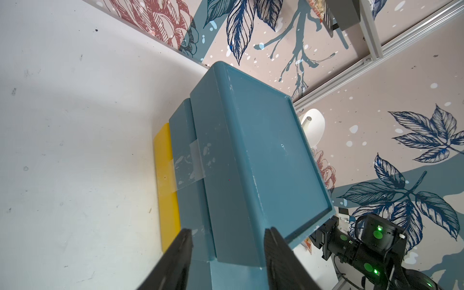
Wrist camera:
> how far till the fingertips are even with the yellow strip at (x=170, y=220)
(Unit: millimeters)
Close to 113 millimeters.
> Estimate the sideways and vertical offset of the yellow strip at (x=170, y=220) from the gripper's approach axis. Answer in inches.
The alignment correction needed for the yellow strip at (x=170, y=220) in the gripper frame is 3.7 inches to the left and 5.1 inches down.
